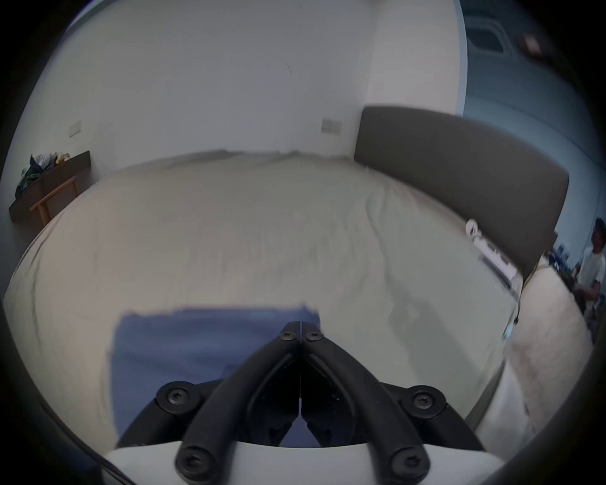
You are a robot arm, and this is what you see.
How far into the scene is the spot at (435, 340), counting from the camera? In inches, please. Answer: 8.0 inches
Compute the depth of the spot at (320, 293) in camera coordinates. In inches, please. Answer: 10.3 inches
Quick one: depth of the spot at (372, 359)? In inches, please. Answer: 7.3 inches
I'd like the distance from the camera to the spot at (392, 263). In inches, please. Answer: 13.4 inches
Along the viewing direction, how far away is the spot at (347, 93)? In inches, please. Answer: 43.2 inches
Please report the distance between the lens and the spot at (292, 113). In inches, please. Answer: 43.3 inches
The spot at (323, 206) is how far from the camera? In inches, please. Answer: 20.1 inches
